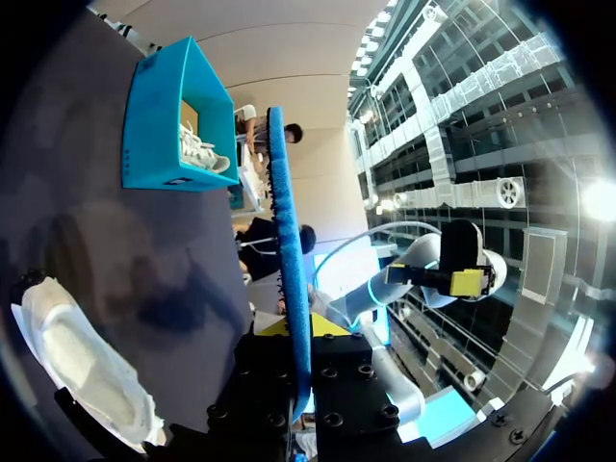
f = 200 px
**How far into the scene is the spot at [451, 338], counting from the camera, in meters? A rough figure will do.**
~4.33 m.

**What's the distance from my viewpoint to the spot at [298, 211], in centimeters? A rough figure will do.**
~235 cm.

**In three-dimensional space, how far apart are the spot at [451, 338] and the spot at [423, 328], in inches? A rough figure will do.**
~46 in.

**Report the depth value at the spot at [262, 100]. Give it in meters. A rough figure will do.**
~2.00 m.

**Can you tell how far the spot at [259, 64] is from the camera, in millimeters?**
~1497 mm.

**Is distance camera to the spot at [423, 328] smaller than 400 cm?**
No.

